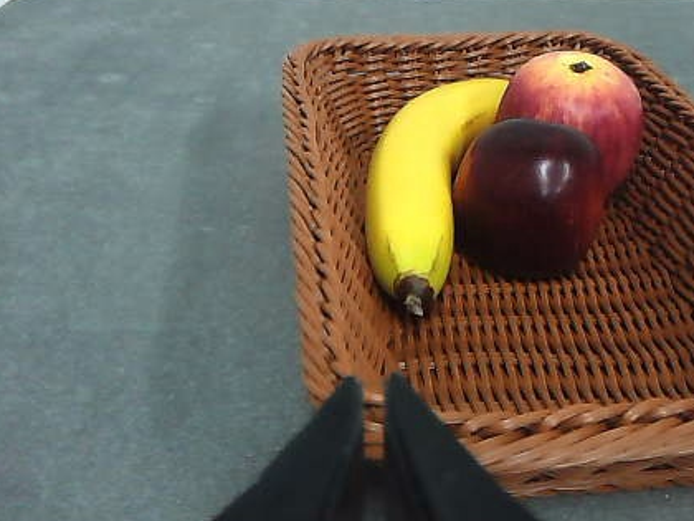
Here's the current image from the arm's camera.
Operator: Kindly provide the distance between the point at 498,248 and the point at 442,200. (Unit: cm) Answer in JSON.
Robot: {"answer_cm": 3.1}
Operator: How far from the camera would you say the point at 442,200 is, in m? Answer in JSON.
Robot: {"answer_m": 0.313}
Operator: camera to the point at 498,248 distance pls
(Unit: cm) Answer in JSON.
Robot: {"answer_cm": 31.3}
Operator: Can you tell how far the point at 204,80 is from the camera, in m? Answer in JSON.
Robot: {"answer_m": 0.532}
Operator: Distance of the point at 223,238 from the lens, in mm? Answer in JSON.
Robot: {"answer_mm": 370}
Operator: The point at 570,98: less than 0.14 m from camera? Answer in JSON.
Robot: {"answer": false}
